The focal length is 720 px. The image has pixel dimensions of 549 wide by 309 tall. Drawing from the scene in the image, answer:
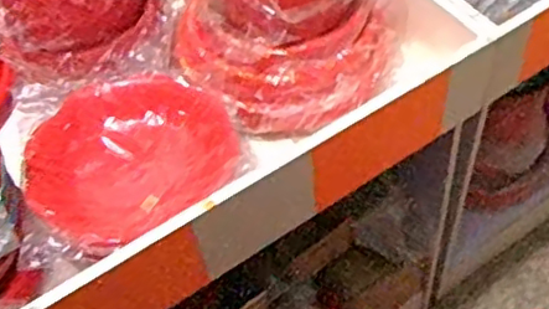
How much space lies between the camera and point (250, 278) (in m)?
1.16

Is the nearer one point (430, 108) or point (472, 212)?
point (430, 108)

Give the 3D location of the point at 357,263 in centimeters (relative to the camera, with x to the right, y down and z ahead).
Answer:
(15.4, 20.3, 134.2)

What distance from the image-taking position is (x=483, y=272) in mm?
1655

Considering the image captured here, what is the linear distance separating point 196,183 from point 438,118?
352mm

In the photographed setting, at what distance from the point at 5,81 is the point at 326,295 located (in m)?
0.68

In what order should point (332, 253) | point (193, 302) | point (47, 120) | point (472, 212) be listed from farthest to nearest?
1. point (472, 212)
2. point (332, 253)
3. point (193, 302)
4. point (47, 120)

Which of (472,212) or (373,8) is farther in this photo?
(472,212)

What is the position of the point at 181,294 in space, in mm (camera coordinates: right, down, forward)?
(-117, 176, 915)

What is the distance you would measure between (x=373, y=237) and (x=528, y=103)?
449mm

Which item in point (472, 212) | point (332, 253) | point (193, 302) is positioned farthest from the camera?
point (472, 212)

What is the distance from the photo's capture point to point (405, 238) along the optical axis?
1.35 metres

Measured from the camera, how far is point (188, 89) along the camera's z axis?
3.254 feet

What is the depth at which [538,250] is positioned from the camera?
1678 millimetres

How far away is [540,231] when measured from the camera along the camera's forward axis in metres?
1.70

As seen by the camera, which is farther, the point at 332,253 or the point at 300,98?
the point at 332,253

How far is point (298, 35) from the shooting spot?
973 millimetres

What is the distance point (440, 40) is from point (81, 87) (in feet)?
1.70

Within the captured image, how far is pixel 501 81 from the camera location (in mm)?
1056

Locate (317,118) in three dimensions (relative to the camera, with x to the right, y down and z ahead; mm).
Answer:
(60, -49, 994)

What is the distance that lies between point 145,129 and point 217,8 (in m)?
0.20

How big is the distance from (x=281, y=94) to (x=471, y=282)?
2.927ft

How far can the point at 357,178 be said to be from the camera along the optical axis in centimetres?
98.0
